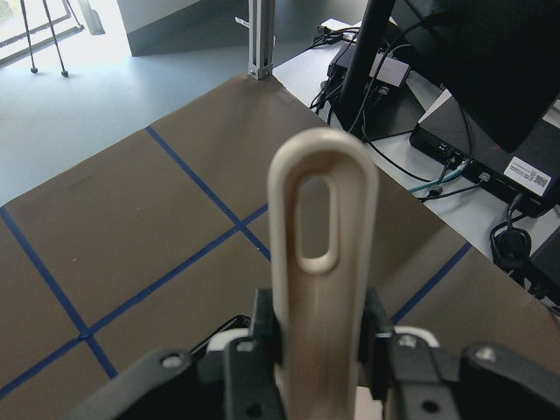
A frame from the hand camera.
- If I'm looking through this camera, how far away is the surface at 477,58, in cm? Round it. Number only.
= 59
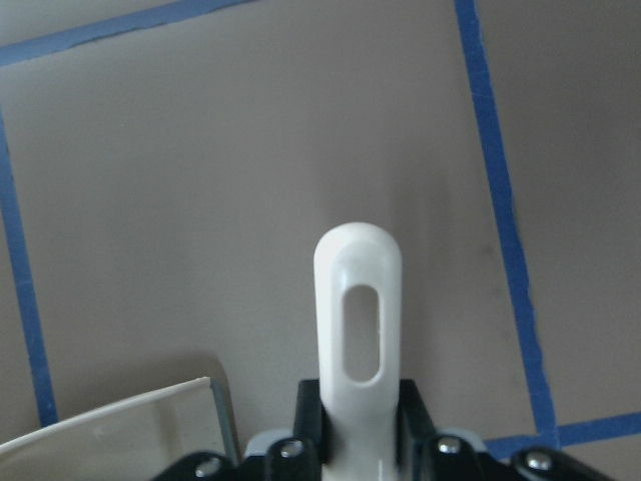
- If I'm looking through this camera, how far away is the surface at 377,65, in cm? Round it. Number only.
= 22
